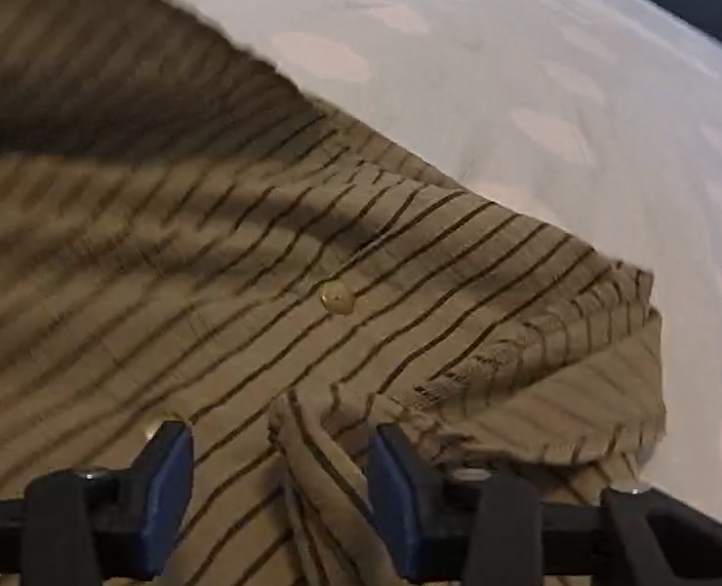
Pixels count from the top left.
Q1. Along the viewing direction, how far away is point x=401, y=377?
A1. I'd say 9.9 inches.

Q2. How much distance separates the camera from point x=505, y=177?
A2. It's 16.5 inches away.

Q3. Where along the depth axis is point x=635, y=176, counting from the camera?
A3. 19.4 inches, roughly.

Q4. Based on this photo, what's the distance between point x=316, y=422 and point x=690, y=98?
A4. Approximately 27.0 inches.

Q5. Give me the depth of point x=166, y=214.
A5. Roughly 10.5 inches from the viewpoint.

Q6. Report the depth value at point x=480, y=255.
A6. It's 11.9 inches away.

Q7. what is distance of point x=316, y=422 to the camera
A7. Approximately 7.7 inches.

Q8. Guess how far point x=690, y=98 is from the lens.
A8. About 28.2 inches.

